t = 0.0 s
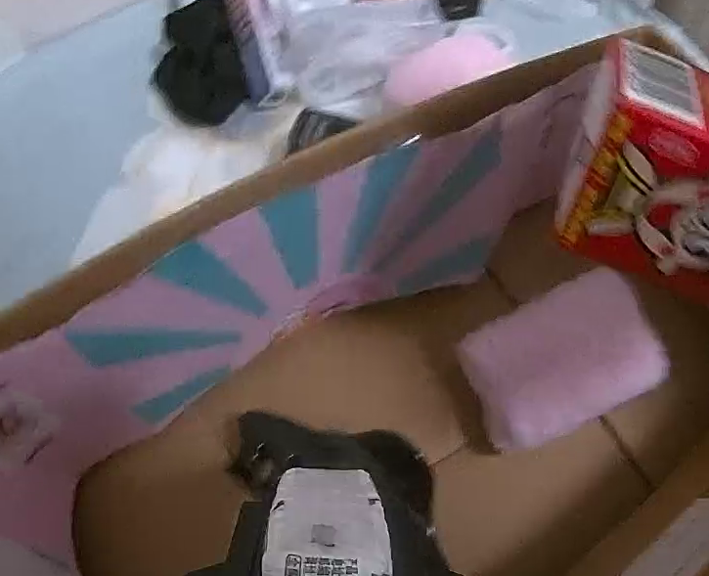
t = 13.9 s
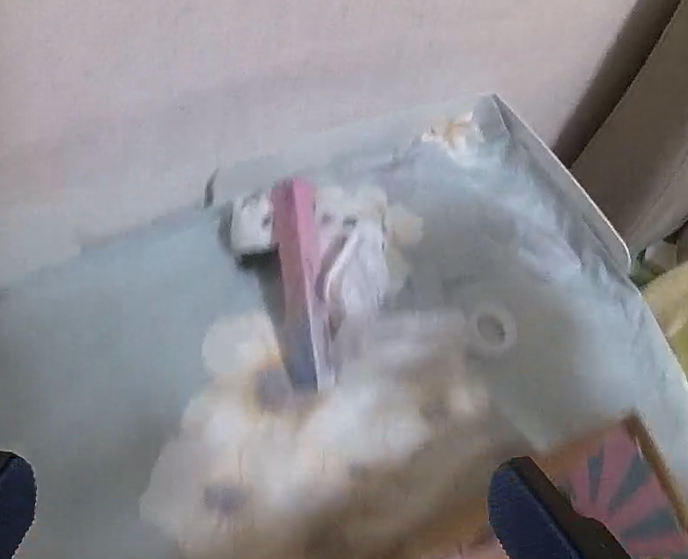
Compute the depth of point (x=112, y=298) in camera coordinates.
Close to 323 mm.

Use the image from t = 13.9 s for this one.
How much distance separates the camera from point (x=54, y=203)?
Somewhere near 274 mm.

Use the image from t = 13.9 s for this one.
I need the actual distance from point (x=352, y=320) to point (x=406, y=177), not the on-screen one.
About 110 mm apart.

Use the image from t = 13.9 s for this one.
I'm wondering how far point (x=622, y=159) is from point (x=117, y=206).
Roughly 514 mm.

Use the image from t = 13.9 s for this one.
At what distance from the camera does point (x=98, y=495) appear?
I'd estimate 258 mm.

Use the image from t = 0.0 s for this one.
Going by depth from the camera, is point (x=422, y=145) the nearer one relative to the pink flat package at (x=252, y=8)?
Yes

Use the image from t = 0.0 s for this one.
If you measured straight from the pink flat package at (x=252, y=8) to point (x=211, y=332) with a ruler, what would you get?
Around 192 mm, point to point.

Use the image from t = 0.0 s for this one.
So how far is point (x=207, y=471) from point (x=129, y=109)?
roughly 211 mm

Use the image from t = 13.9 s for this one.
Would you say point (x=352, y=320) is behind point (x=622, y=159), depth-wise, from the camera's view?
No

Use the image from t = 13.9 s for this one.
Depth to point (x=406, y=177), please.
That's 373 mm.

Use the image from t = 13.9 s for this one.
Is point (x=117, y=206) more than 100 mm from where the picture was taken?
Yes

